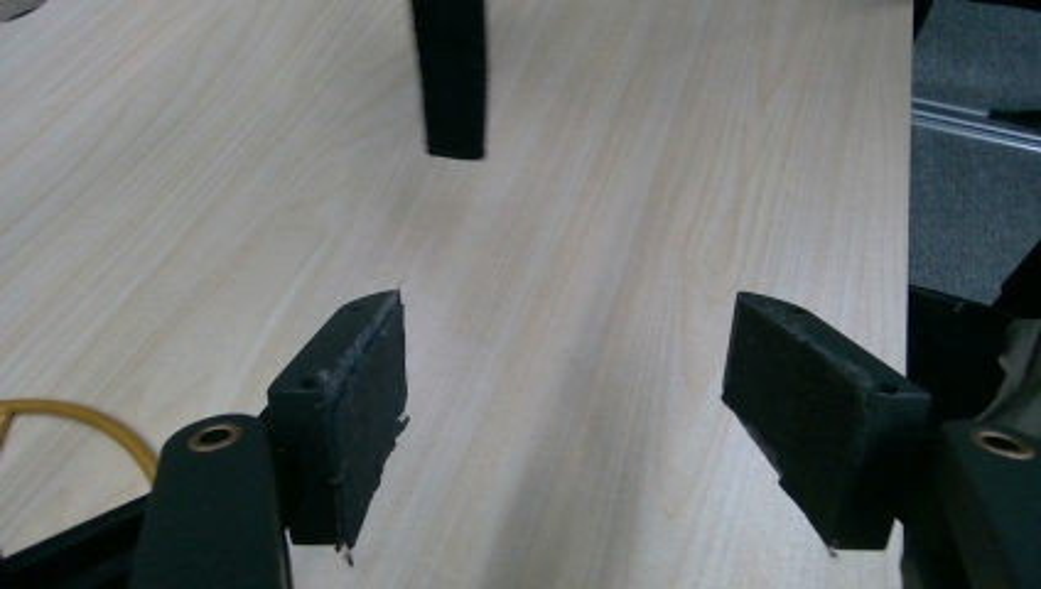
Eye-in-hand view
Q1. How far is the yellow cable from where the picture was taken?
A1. roughly 18.6 cm

